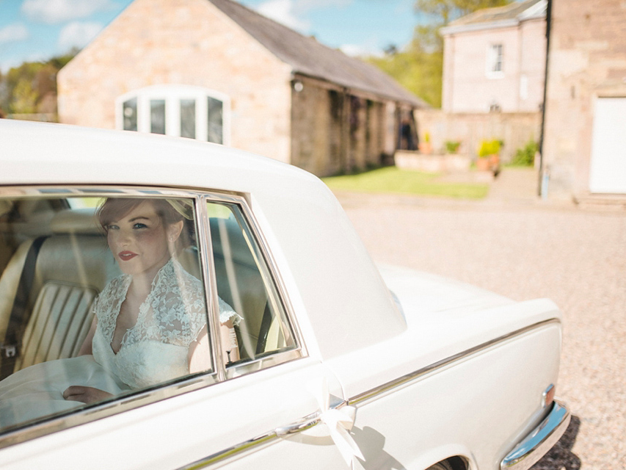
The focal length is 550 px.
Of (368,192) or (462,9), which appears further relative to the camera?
(462,9)

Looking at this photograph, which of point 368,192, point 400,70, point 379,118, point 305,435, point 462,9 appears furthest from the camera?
point 400,70

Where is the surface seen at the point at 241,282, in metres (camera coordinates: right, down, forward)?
(-0.22, 0.14, 1.67)

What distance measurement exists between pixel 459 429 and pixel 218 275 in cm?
96

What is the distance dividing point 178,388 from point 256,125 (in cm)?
1660

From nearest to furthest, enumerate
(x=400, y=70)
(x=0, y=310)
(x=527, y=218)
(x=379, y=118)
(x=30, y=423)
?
(x=30, y=423), (x=0, y=310), (x=527, y=218), (x=379, y=118), (x=400, y=70)

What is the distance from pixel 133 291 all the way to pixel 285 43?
20251 mm

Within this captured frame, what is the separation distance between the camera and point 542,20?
29.6 m

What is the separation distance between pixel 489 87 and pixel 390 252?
26685mm

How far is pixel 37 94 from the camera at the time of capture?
40.5 m

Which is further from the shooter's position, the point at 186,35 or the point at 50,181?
the point at 186,35

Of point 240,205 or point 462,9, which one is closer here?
point 240,205

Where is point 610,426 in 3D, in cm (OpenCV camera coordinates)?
(187, 120, 352)

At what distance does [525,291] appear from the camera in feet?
21.2

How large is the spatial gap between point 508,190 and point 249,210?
16196mm

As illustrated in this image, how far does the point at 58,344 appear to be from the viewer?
1876 millimetres

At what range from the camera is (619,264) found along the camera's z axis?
801 centimetres

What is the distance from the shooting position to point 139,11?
17835 mm

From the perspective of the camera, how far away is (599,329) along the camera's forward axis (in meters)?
5.32

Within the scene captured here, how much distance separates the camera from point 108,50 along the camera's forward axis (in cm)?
1832

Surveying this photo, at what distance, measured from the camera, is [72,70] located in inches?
739

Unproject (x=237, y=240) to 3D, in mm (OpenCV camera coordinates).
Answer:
(-224, 16, 1625)

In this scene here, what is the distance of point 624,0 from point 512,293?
10721 mm
